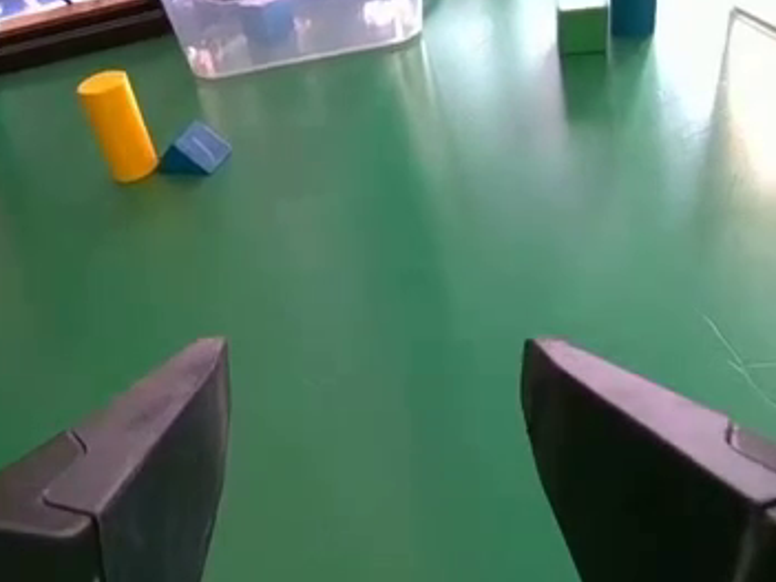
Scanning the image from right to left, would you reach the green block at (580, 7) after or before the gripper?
before
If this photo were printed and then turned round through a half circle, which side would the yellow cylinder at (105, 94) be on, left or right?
right
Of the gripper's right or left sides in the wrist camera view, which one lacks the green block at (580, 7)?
left
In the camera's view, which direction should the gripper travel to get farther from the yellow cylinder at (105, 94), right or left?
right
